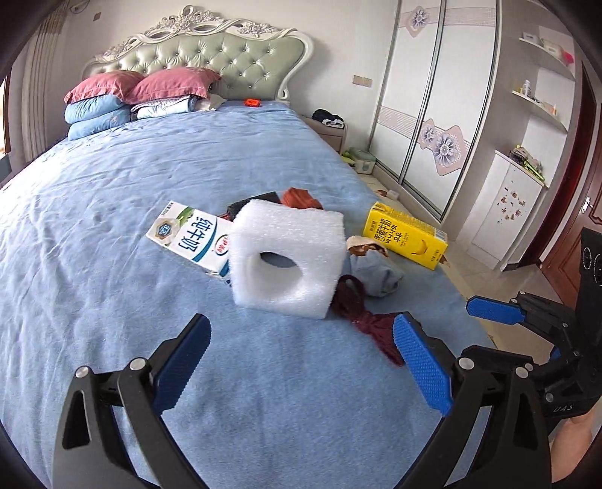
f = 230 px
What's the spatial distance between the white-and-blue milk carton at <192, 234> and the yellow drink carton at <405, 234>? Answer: Around 0.261 m
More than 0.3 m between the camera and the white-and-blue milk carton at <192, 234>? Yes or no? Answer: No
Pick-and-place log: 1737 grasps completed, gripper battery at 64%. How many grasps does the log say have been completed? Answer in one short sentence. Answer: The log says 1737 grasps have been completed.
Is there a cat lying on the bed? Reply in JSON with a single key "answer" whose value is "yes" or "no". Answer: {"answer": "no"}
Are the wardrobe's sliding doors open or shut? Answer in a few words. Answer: They are shut
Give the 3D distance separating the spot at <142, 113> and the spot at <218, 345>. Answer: Around 1.643 m
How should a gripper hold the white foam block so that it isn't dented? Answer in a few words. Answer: Gently, with a light grip
